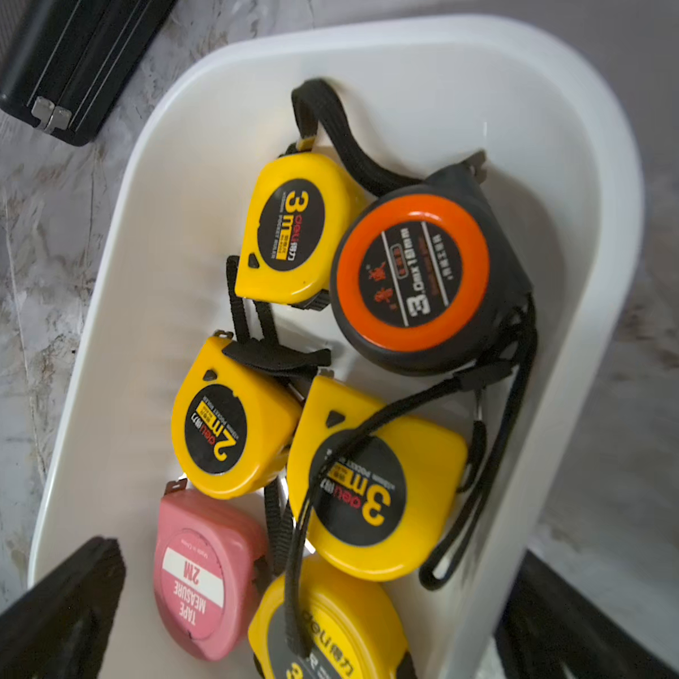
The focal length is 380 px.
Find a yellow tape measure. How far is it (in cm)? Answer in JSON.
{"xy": [236, 413], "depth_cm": 15.1}
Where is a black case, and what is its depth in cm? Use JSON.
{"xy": [63, 50], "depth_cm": 23.8}
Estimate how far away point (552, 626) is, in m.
0.07
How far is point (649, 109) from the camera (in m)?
0.12
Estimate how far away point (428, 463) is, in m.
0.12
